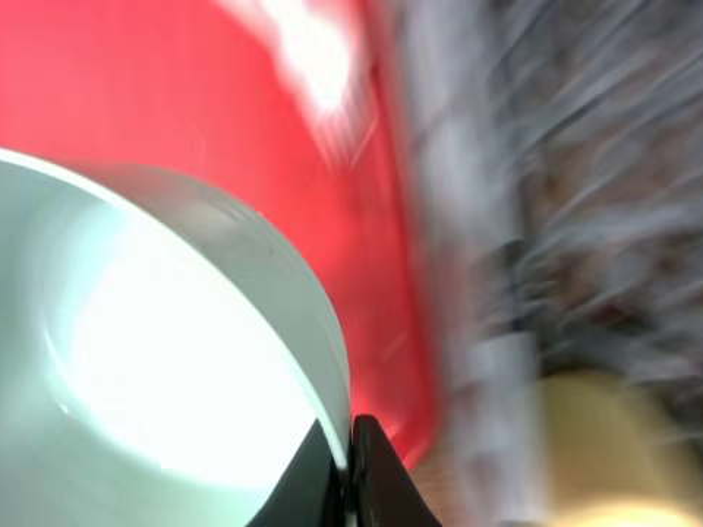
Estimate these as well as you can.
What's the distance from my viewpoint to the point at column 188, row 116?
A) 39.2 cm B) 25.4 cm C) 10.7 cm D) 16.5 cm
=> B)
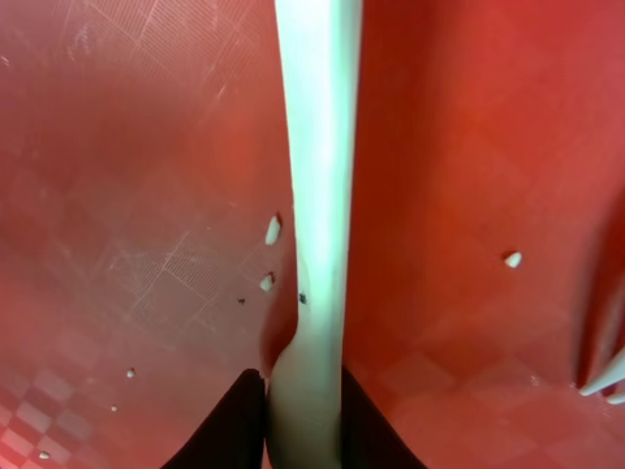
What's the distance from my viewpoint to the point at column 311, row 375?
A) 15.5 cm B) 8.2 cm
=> B)
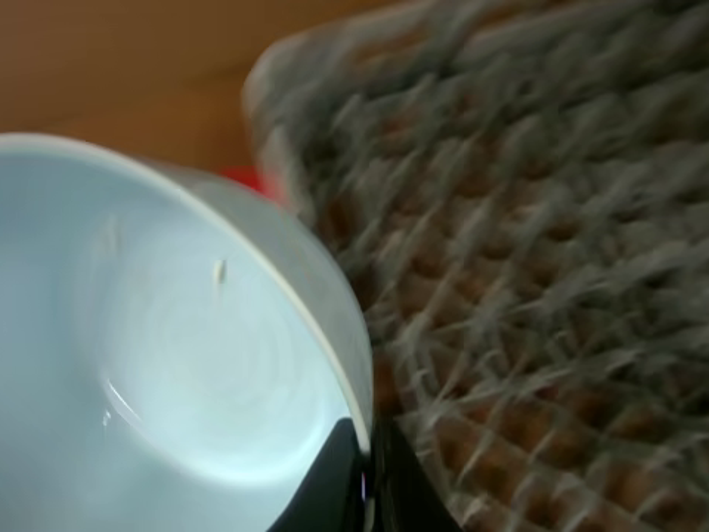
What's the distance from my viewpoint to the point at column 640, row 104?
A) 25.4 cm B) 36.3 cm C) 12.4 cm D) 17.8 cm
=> B)
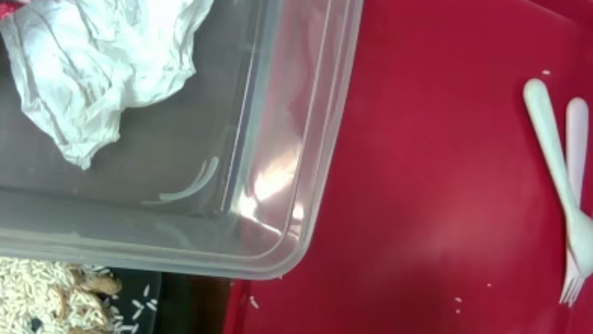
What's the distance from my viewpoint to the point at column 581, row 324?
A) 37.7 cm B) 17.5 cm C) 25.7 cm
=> A)
